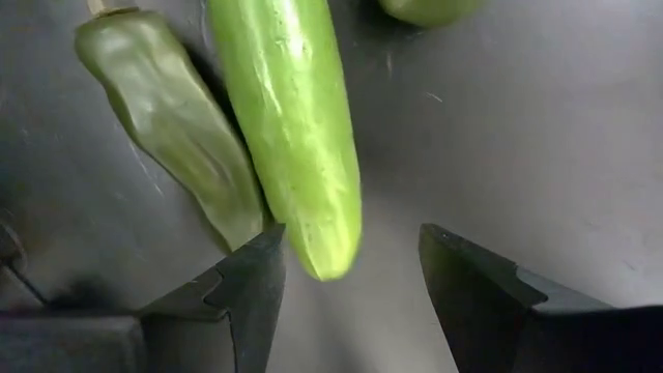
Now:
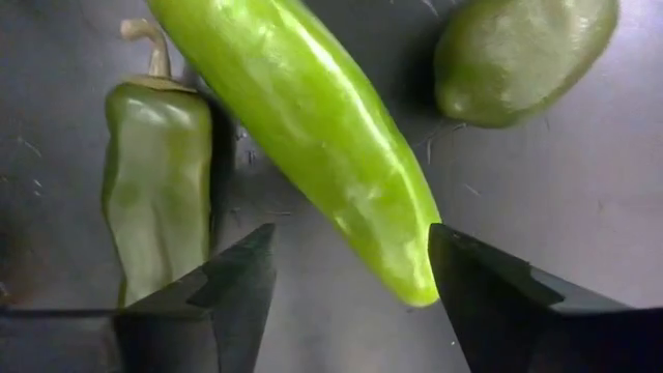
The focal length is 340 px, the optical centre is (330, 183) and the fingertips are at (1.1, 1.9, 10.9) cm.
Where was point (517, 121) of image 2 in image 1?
[462, 14]
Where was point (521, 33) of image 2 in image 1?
out of view
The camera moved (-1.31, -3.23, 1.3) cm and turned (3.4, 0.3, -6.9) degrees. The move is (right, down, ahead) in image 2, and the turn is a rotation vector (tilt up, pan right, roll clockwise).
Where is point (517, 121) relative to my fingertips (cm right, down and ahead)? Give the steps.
Same point in image 1: (462, 14)
Lens distortion: small
Corrected for the turn = (462, 14) rotated by (-3.4, -0.3, 6.9) degrees = (474, 55)
Parallax in y = 55 - 121 = -66 px
Pixels from centre = 55 - 183 = -128 px
Depth = (focal length * move down - pixels from centre * move ahead) / parallax = (340 * (-3.23) - (-128) * 1.3) / (-66) = (-1098.2 - (-166.4)) / (-66) = -931.8 / (-66) = 14.1 cm
Right of the camera = (x - centre x) * depth / focal length = (517 - 330) * 14.1 / 340 = 7.8 cm
Down from the camera = (y - centre y) * depth / focal length = (121 - 183) * 14.1 / 340 = -2.6 cm
Offset = (right, down, depth) - fingertips = (7.8, -2.6, 14.1) - (1.1, 1.9, 10.9) = (6.7, -4.5, 3.2) cm
Is that point where the fingertips would close? no
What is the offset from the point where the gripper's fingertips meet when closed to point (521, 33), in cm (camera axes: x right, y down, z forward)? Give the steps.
Same point in image 1: out of view, so can't triangulate
Estimated depth ≈ 11.9 cm
Right of the camera = (x - centre x) * depth / focal length = (521 - 330) * 11.9 / 340 = 6.7 cm
Down from the camera = (y - centre y) * depth / focal length = (33 - 183) * 11.9 / 340 = -5.2 cm
Offset = (right, down, depth) - fingertips = (6.7, -5.2, 11.9) - (1.1, 1.9, 10.9) = (5.6, -7.1, 1.0) cm
Is that point where the fingertips would close? no
